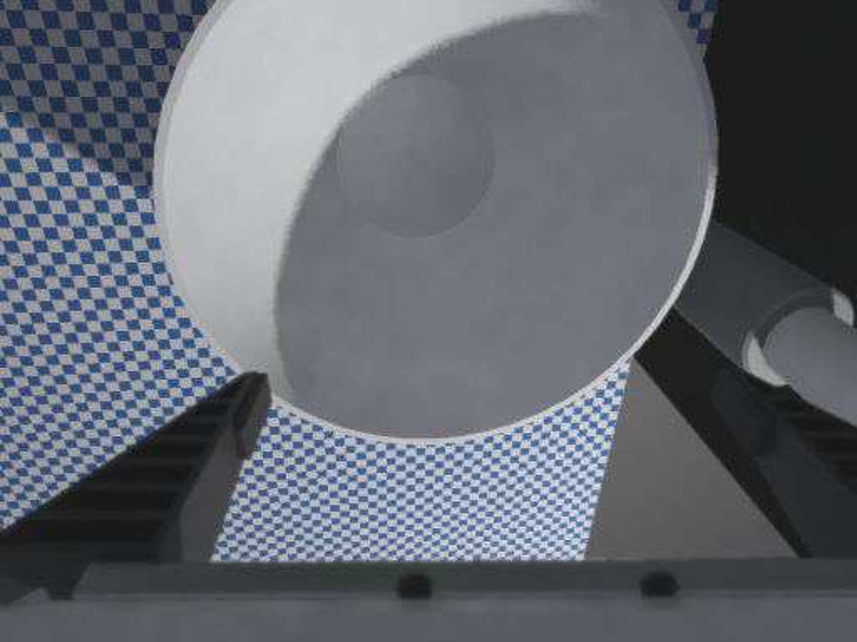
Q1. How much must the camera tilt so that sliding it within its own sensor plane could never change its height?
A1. about 30°

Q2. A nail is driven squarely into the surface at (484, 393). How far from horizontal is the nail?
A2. about 7°

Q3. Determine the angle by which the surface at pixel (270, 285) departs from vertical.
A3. about 24°

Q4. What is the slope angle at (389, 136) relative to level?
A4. about 0°

